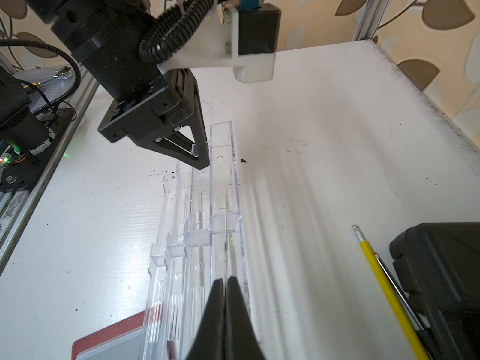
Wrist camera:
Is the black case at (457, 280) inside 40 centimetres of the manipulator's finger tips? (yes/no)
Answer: Yes
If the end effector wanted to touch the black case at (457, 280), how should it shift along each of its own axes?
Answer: 19.9 centimetres right, 6.2 centimetres down, 5.4 centimetres forward
